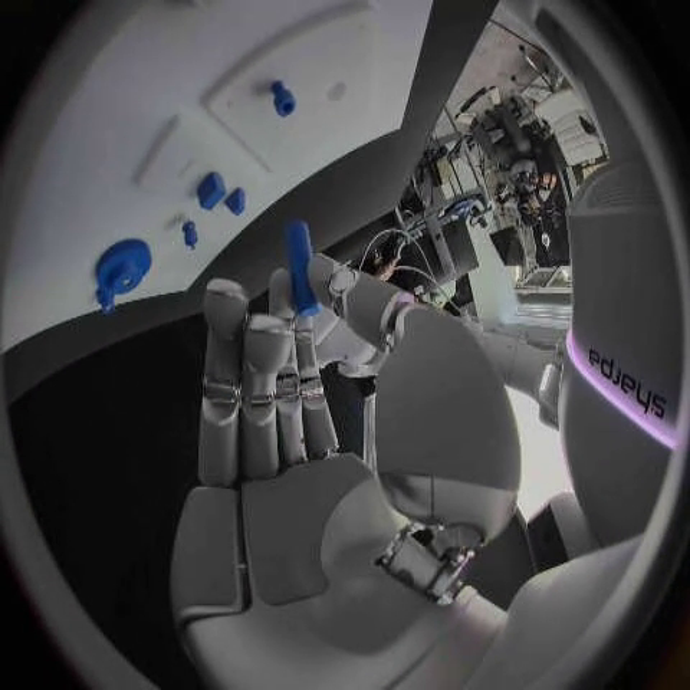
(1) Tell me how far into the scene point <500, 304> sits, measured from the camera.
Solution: 2522 mm.
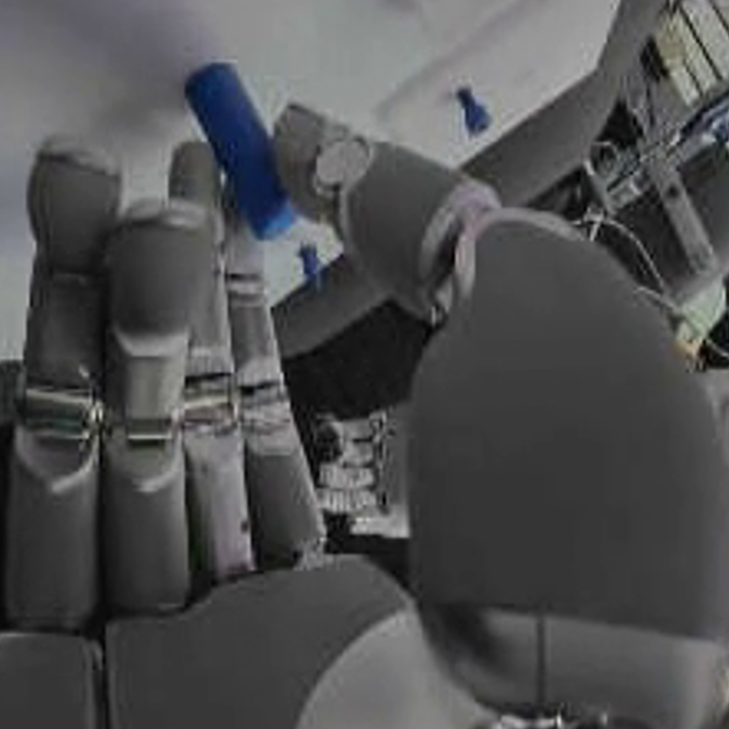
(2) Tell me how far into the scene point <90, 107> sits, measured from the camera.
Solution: 104 mm.
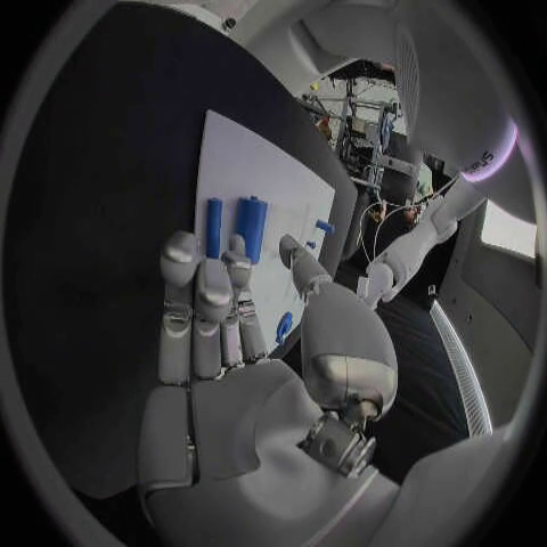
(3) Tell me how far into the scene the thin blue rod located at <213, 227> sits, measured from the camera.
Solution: 136 mm.
